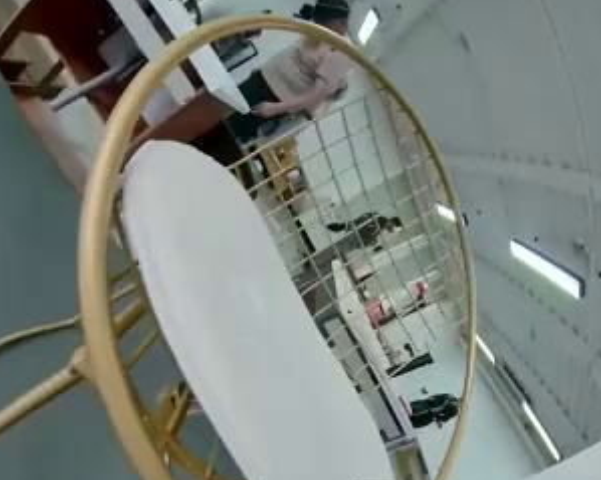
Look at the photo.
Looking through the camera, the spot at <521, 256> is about three hundred centimetres away.
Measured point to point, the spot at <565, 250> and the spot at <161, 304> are three hundred seventy centimetres apart.
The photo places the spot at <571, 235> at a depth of two hundred forty-four centimetres.
